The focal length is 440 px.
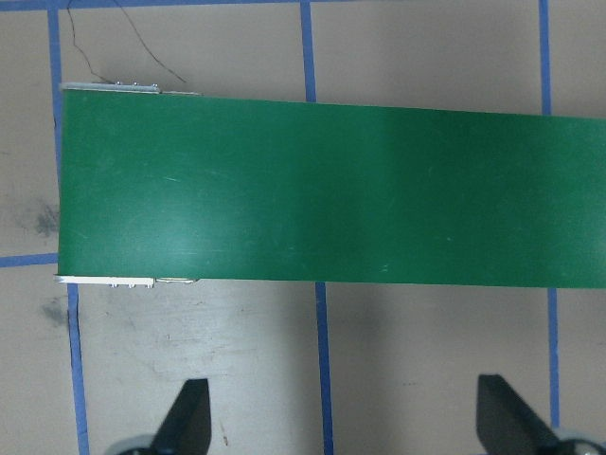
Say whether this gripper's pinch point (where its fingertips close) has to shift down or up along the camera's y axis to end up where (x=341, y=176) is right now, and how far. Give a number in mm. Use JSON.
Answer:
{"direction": "up", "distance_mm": 101}

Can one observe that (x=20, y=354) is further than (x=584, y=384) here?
No

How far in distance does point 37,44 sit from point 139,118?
0.16 metres

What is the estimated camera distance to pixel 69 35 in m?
0.42

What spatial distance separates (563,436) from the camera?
46.2 centimetres

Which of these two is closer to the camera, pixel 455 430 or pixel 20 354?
pixel 20 354

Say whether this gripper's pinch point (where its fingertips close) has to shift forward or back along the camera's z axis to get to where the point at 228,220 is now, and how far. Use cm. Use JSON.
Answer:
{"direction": "forward", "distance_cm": 20.5}

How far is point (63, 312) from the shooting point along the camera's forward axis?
0.42 meters

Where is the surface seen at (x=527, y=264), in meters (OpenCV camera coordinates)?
(0.194, 0.034, 0.385)

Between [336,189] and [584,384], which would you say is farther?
[584,384]

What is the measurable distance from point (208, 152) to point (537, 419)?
0.31 m

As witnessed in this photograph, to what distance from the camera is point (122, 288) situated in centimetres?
42.8

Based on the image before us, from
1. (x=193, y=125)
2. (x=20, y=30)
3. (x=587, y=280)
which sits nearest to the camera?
(x=193, y=125)

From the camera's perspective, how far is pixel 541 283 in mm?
386

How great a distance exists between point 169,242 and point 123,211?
0.04 meters

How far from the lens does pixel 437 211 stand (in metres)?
0.38

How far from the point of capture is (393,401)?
449 mm

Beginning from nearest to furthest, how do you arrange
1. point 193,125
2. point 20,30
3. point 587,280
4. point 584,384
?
point 193,125
point 587,280
point 20,30
point 584,384

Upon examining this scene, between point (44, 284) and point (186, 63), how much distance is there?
0.836 feet

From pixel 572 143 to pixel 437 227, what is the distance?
0.14 metres

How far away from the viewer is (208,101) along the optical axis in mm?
362

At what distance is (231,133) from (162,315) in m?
0.19

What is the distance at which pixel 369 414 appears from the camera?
447 mm

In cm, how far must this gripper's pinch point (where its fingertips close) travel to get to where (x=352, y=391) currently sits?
30.7

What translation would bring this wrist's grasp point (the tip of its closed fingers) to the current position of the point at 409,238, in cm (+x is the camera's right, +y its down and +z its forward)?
(7.6, -4.8, 21.7)

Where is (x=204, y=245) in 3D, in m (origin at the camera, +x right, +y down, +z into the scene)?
(-0.085, 0.016, 0.363)

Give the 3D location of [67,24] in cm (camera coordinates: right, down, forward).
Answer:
(-22.9, -19.4, 41.7)
